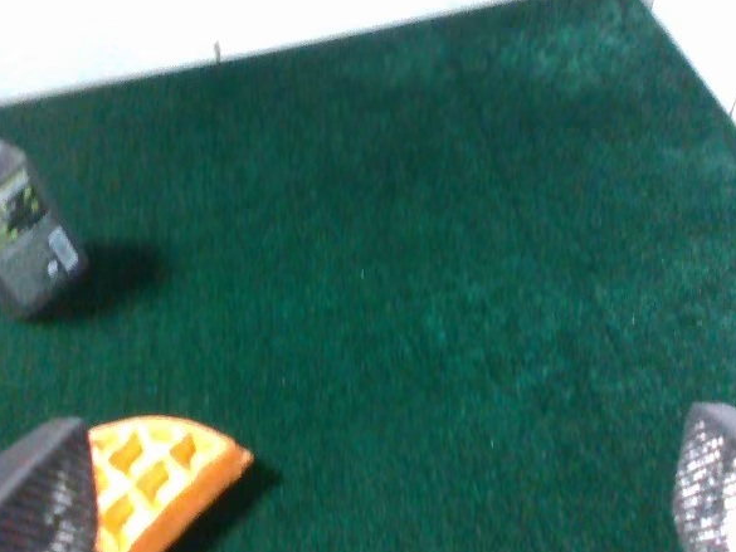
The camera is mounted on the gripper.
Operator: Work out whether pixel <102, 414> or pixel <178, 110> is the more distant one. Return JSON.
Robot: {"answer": "pixel <178, 110>"}
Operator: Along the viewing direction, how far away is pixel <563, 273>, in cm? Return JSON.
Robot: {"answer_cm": 49.9}
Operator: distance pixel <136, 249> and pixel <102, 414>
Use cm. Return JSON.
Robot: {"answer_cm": 13.4}
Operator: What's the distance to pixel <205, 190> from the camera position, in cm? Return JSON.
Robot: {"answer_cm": 58.2}
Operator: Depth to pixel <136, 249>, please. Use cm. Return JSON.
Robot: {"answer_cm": 55.0}
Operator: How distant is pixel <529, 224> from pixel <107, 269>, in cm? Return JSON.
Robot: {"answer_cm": 29.9}
